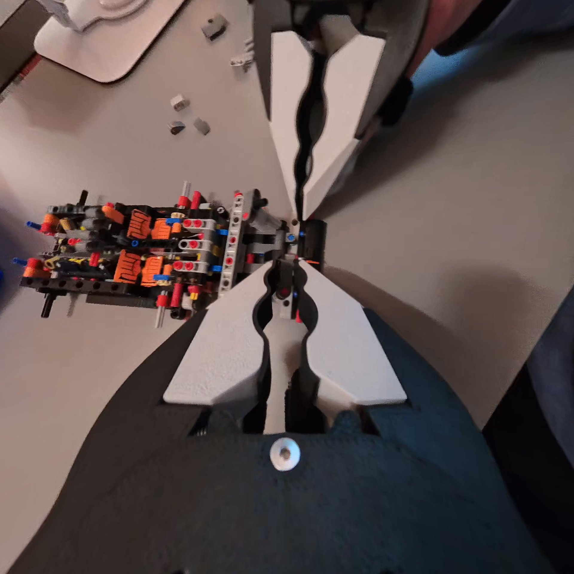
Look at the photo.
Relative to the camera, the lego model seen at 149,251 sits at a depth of 184 millimeters.
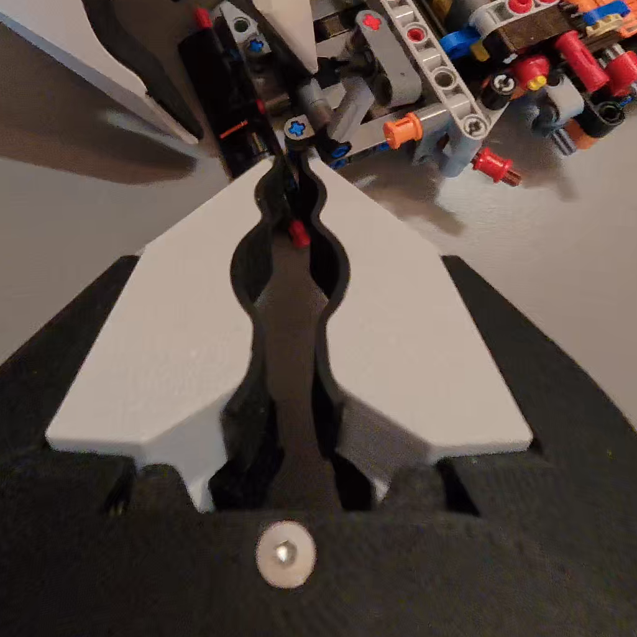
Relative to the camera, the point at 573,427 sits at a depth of 72 millimeters.
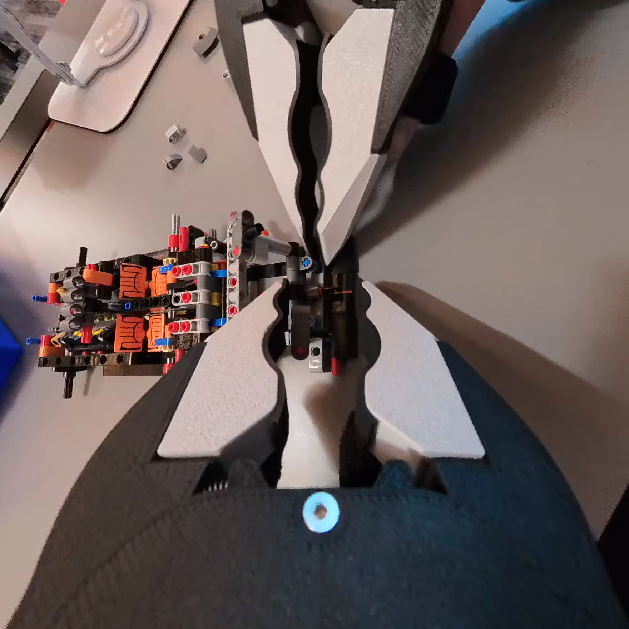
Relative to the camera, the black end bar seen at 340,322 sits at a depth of 155 millimeters.
